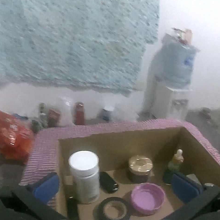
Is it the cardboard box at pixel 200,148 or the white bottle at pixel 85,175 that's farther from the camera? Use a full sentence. For the cardboard box at pixel 200,148 versus the white bottle at pixel 85,175, the deeper object is the cardboard box.
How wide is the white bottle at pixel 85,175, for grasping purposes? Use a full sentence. The physical width of the white bottle at pixel 85,175 comes out to 4.9 cm.
